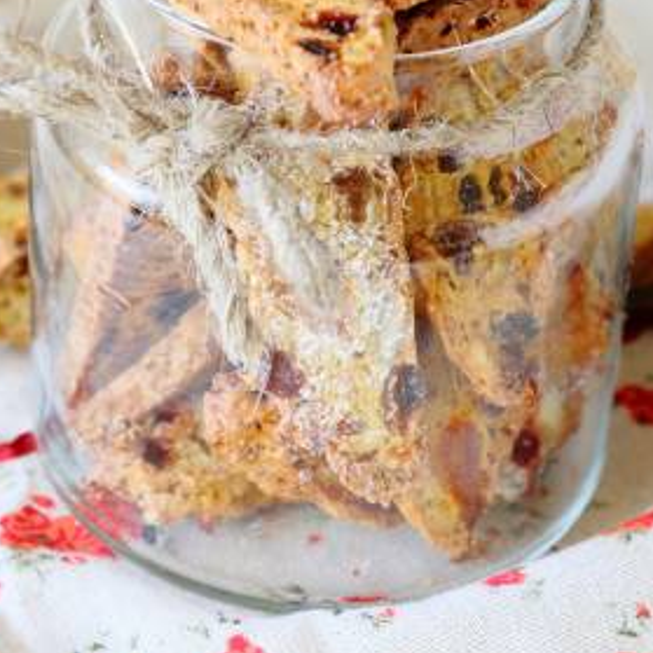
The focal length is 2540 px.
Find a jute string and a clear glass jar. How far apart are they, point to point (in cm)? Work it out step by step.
Jute string: pixel (235, 146), depth ~ 38.1 cm
Clear glass jar: pixel (366, 375), depth ~ 39.0 cm
Offset across the image ~ 4.0 cm
Depth offset = 39.0 - 38.1 = 0.9 cm
Distance = sqrt(offset across the image**2 + depth offset**2) = sqrt(4.0**2 + 0.9**2) = 4.1 cm
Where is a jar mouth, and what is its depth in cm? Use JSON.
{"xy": [438, 52], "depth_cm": 37.3}
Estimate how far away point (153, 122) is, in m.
0.389
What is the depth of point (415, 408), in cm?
39.4
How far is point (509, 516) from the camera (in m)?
0.431
